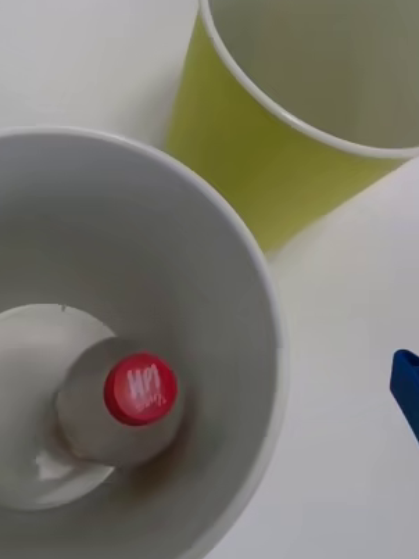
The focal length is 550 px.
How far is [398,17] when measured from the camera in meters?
0.41

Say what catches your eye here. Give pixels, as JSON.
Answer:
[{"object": "plastic bottle", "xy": [126, 409]}]

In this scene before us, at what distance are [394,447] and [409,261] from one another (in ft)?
0.62

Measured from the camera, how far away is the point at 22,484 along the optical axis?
1.332 ft

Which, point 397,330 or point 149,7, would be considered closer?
point 397,330

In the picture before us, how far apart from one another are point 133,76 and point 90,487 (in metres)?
0.40

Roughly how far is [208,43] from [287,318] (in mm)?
273

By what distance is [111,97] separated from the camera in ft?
1.81

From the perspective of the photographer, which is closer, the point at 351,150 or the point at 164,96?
the point at 351,150

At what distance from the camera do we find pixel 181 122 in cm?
42.5

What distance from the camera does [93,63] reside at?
1.841 feet

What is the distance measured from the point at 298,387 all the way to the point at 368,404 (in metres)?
0.07

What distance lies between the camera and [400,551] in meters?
0.48

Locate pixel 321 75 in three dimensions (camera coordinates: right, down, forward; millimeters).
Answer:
(100, -182, 472)

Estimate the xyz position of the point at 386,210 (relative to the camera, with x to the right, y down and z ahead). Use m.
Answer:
(0.192, -0.076, 0.595)

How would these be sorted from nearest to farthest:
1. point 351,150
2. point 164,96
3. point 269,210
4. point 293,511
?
point 351,150, point 269,210, point 293,511, point 164,96

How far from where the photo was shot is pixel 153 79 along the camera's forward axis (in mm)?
574

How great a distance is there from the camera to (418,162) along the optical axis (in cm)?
63.3
